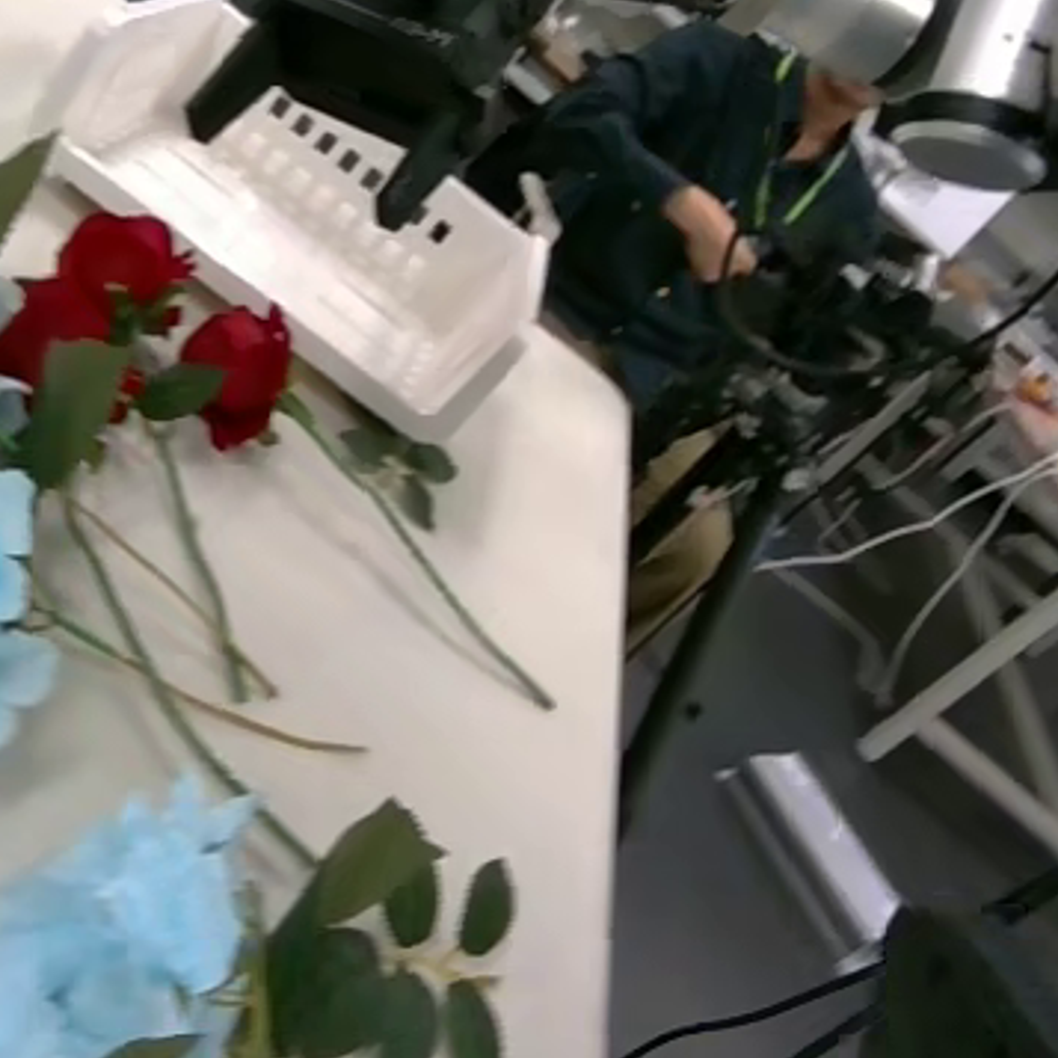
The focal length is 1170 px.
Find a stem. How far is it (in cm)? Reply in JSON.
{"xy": [291, 407], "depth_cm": 77.1}
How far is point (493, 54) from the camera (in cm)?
50.7
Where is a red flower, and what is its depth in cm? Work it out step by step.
Location: (259, 360)
Edge pixels: (223, 312), (266, 429)
Apparent span = √((266 - 223)² + (429 - 312)²) = 125 px
Real span ≈ 7.6 cm
Distance from the camera = focal length × real span / apparent span = 1170 × 7.6 / 125 = 71.1 cm
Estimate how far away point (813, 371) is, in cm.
119.6
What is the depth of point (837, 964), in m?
2.10
